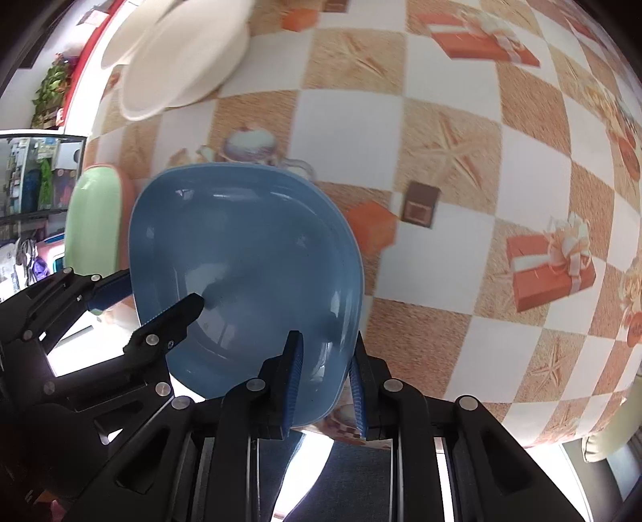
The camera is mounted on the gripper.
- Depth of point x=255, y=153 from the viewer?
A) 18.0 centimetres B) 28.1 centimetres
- A
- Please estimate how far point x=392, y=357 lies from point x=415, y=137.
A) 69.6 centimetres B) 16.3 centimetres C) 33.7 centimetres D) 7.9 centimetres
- B
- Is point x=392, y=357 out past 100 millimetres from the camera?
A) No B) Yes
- B
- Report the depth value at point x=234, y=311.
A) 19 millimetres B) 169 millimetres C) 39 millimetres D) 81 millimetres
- B
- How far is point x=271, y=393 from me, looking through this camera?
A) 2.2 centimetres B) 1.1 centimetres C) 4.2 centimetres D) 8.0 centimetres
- D
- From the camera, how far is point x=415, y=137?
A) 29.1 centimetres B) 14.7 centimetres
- B
